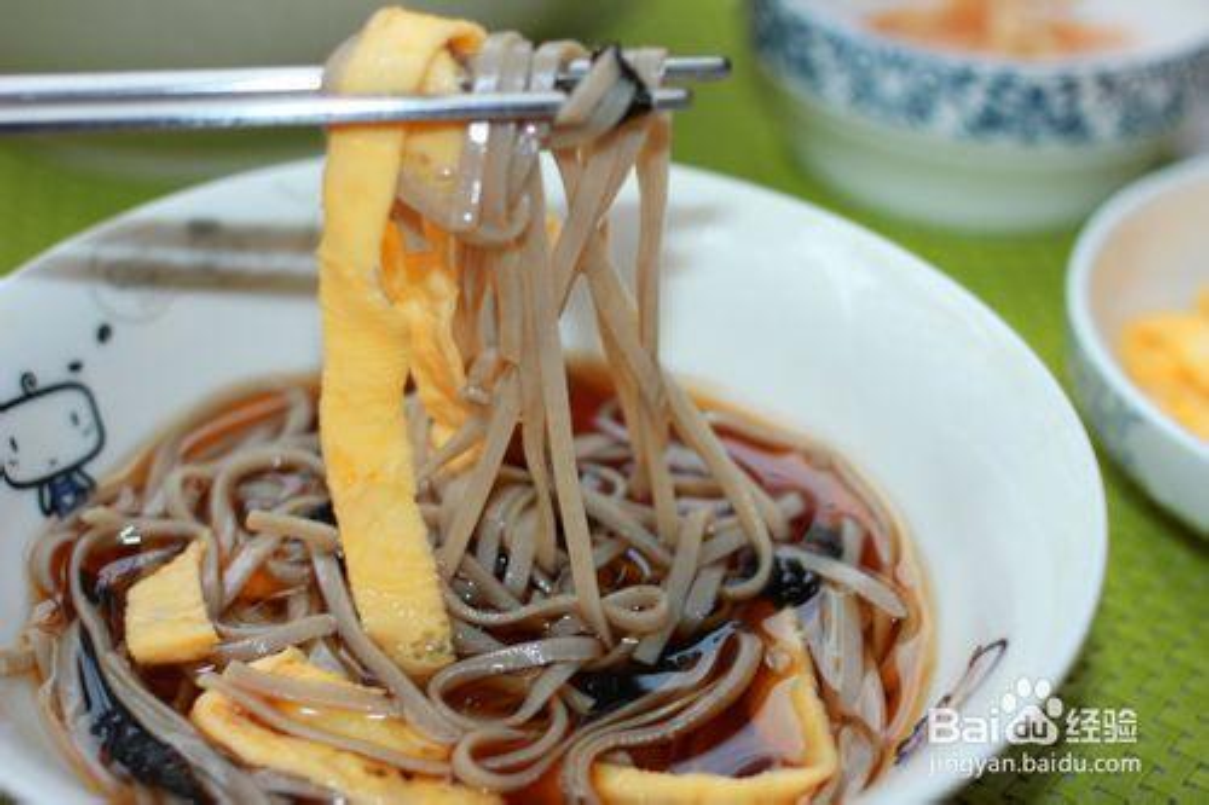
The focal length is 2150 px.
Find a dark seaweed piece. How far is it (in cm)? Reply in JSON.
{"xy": [131, 736], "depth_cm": 33.8}
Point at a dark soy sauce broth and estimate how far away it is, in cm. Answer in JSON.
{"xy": [690, 753], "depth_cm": 35.3}
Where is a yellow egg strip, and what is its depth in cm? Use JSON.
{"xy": [378, 344], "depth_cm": 33.3}
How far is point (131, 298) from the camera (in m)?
0.395
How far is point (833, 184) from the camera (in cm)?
52.4
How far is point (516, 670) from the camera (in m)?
0.362
